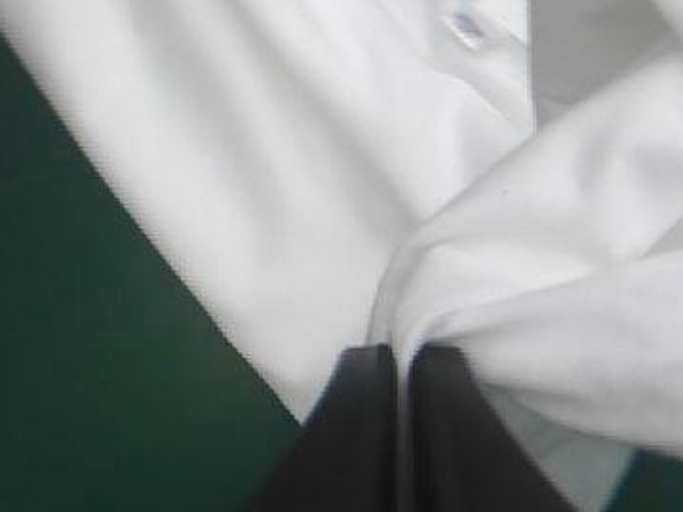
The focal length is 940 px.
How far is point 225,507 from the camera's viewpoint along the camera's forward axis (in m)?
0.30

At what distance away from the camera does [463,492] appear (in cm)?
8.6

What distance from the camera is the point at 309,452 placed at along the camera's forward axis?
0.307 ft

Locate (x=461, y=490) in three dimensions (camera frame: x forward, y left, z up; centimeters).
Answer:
(8.6, -1.1, -2.1)

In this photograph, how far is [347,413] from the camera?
0.10 meters

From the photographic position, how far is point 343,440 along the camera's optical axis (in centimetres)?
9.5

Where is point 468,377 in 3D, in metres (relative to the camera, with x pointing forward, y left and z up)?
(0.108, -0.015, -0.014)

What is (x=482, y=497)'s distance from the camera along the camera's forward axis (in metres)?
0.09

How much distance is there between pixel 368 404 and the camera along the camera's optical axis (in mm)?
102

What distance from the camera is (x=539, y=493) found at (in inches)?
3.38

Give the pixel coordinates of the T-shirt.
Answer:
(217,78)
